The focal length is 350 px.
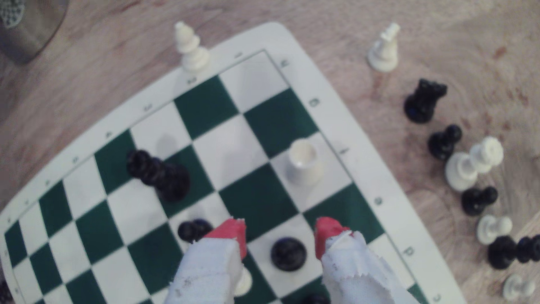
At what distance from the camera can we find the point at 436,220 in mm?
193

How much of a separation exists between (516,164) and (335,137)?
0.460 ft

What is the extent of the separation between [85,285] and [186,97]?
15.8cm

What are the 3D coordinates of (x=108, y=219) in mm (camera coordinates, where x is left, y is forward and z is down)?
(120, 207, 41)

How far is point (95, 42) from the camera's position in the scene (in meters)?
0.259

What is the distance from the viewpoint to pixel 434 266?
18.4 cm

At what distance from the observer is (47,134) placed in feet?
0.768

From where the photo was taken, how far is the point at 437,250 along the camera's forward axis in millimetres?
186

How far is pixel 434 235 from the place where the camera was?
190 mm

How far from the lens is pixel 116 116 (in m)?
0.231

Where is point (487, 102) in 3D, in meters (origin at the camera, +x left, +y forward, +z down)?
(-0.152, 0.214, -0.043)

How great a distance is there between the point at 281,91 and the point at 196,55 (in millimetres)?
66

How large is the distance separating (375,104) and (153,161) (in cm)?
14.2

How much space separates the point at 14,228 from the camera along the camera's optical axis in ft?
0.688

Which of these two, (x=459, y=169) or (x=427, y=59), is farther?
(x=427, y=59)

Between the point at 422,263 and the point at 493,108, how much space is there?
5.04 inches

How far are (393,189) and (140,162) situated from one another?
0.474ft

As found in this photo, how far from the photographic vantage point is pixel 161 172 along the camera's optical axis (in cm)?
17.7

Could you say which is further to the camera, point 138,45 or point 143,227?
point 138,45

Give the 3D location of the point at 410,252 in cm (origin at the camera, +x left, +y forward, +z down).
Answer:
(-7.5, 18.8, 5.6)
